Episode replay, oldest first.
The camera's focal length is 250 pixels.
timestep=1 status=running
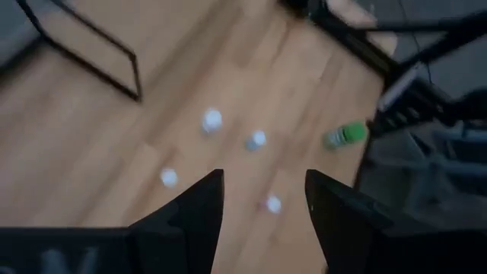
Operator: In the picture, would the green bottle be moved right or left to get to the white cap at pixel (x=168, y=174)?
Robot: left
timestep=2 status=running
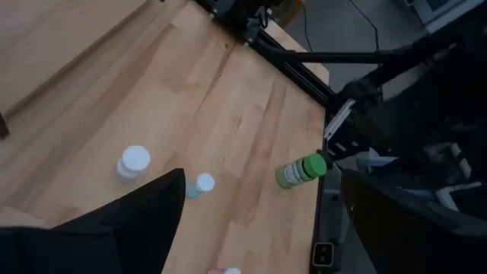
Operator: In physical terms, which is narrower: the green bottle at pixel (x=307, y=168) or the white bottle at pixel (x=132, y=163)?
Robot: the white bottle
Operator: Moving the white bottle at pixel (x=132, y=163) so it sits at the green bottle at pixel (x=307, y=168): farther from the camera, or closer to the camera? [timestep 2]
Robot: farther
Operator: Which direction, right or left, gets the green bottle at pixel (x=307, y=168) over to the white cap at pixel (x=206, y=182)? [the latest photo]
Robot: left
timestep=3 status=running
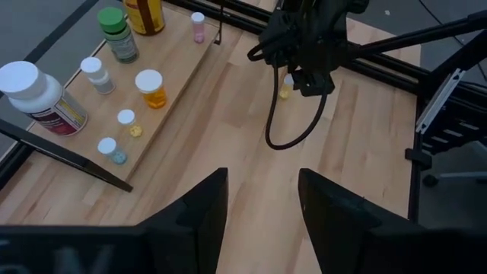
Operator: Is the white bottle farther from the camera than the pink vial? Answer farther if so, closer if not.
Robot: closer
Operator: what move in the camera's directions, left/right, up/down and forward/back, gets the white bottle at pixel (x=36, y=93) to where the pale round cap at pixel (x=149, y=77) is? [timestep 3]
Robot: 4.8 in right, then 1.8 in up, then 3.4 in forward
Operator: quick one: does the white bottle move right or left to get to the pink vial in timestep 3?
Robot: right
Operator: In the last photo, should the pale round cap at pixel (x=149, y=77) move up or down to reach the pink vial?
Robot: up
